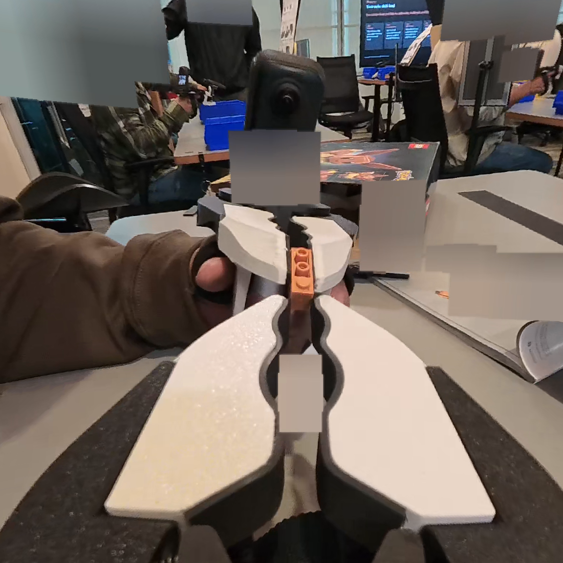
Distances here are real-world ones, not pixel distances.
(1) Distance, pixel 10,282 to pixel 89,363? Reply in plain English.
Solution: The distance is about 8.5 cm.
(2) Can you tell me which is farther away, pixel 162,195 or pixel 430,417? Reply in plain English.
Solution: Probably pixel 162,195.
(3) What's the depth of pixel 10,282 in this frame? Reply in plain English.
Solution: It's roughly 32.1 cm from the lens.
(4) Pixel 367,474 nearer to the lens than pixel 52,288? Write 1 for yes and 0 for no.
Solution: 1
